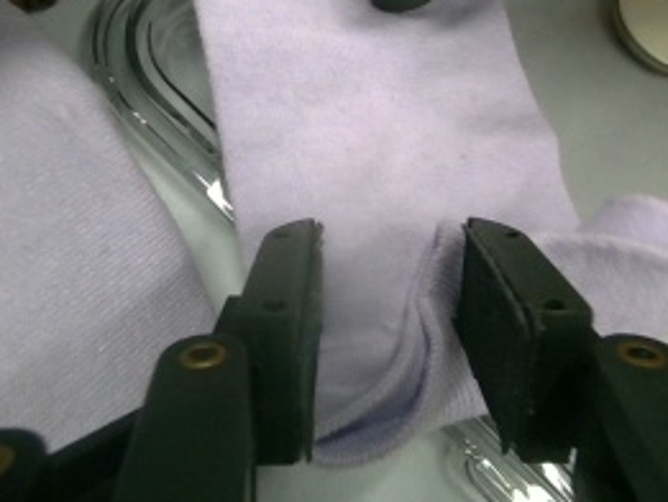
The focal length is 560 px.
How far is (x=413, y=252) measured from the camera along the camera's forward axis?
0.10m

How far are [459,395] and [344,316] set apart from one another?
0.02 m

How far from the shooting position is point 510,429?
0.238 ft

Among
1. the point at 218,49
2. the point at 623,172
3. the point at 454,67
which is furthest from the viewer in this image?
the point at 623,172

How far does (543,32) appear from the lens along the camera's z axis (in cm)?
16.4

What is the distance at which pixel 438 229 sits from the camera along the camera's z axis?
0.10 metres

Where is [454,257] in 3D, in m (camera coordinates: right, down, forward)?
(0.021, 0.001, 0.095)

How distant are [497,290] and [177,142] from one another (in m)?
0.08

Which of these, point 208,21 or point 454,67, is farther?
point 454,67

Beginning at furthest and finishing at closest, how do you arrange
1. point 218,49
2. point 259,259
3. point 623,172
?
point 623,172 > point 218,49 > point 259,259

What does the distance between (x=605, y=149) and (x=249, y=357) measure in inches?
5.18

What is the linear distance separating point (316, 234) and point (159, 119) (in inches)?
1.99

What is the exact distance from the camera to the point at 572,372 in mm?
67

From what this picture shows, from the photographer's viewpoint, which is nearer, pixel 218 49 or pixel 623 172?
pixel 218 49

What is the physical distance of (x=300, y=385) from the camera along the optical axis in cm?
6.8

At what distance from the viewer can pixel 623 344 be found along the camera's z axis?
6.5 cm

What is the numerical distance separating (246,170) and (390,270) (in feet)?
0.10

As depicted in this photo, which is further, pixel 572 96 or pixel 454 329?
pixel 572 96

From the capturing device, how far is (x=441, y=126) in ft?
0.40

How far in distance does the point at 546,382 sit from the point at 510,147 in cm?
7.0

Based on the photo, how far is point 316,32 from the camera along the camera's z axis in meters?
0.12

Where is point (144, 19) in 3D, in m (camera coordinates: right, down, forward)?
(-0.043, -0.053, 0.126)

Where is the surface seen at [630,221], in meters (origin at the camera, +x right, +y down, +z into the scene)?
(0.052, -0.005, 0.096)
